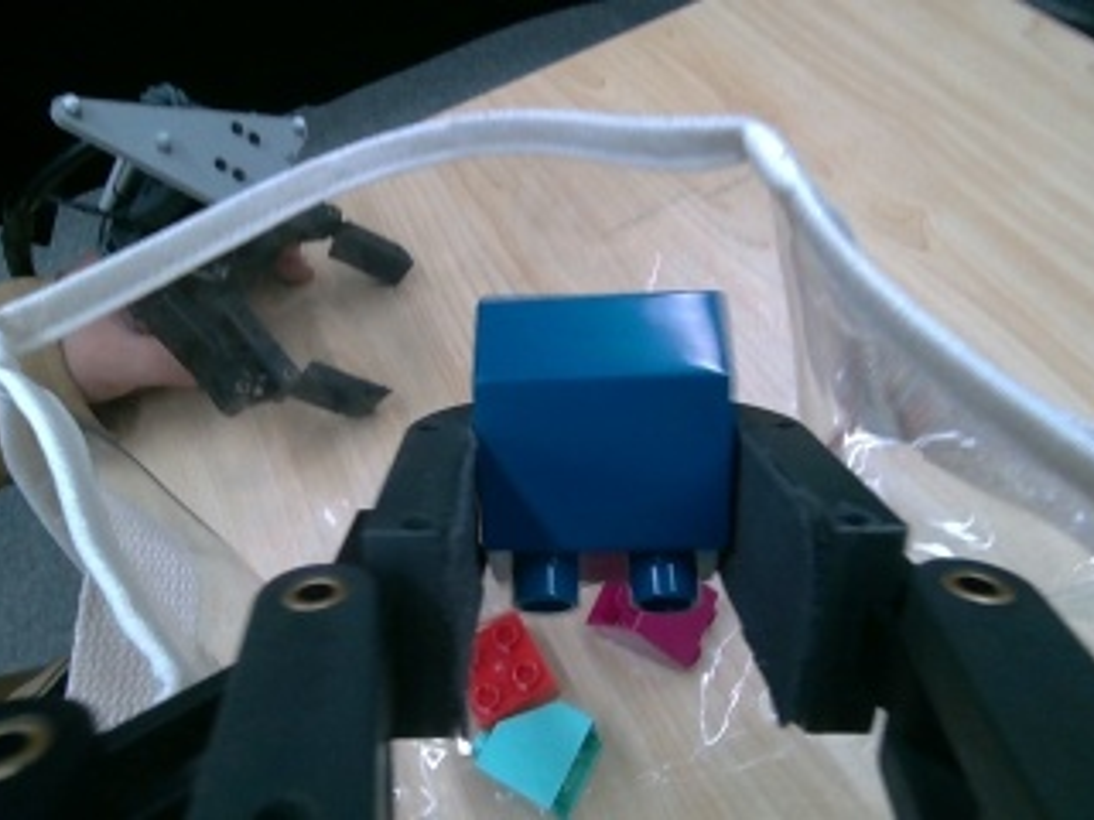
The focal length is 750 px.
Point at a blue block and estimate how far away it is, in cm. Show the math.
Pixel: (603, 384)
Edges: (481, 457), (734, 448)
Apparent size = √((734 − 481)² + (457 − 448)²) = 253 px
True size ≈ 3.1 cm
Distance from the camera = focal length × true size ÷ apparent size = 750 × 3.1 ÷ 253 = 9.2 cm
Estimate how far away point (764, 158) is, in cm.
12.7
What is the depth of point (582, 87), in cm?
46.6
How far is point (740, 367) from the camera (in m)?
0.344
